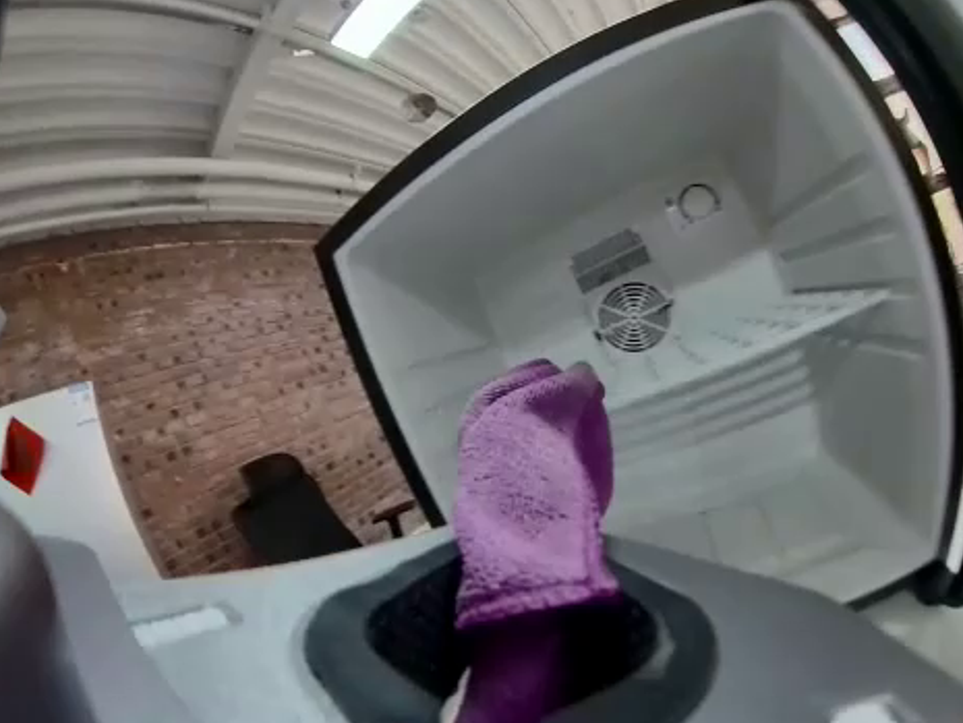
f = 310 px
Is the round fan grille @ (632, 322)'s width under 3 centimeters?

no

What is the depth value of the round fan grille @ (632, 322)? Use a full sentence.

Looking through the camera, the round fan grille @ (632, 322) is about 32.1 centimeters away.

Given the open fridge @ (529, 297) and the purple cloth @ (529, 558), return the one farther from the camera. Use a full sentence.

Checking the open fridge @ (529, 297) against the purple cloth @ (529, 558), the farther from the camera turns out to be the open fridge.

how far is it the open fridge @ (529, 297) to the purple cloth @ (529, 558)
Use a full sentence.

The distance from the open fridge @ (529, 297) to the purple cloth @ (529, 558) is 34.0 centimeters.

